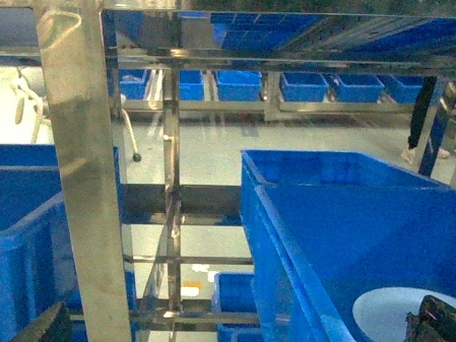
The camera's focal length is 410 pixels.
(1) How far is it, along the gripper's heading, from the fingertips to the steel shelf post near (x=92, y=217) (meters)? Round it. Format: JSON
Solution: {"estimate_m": 0.18}
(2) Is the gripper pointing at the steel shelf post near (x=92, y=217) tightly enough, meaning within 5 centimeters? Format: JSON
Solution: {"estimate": false}
